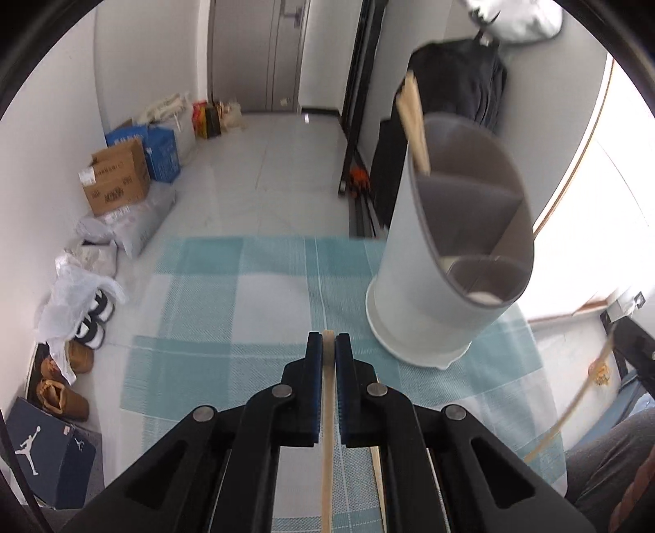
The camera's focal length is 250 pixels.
(1) Which of the point at <355, 331> and the point at <500, 191> is the camera farther from?
Solution: point at <355, 331>
(2) How far away does the point at <282, 201> sit from the point where this was shot (centimetres)?
Solution: 103.5
(3) I need the actual distance from the point at <500, 191> to the point at <436, 208>, not the on-screen one. Give it in centimetres.
Solution: 5.9
(4) Say the depth of the point at <436, 208>. Give it in centimetres.
Solution: 15.2
(5) Is the separation between the point at <312, 251> and the camera under 20 cm? Return a boolean.
Solution: False
(6) Tell me how far it is between the point at <355, 331> and the point at <282, 201>. Give it in centimetres.
Solution: 92.1
